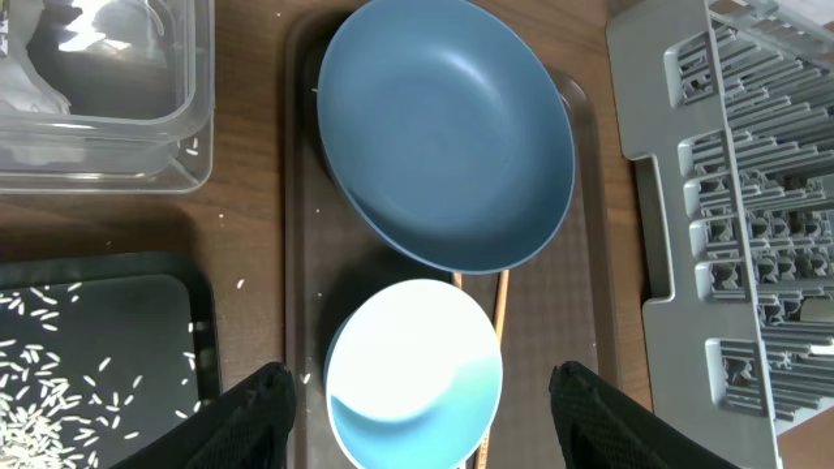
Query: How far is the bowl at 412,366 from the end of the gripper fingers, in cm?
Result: Around 21.0 cm
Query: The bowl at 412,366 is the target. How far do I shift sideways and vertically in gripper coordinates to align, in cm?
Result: Left 0.5 cm, down 14.1 cm
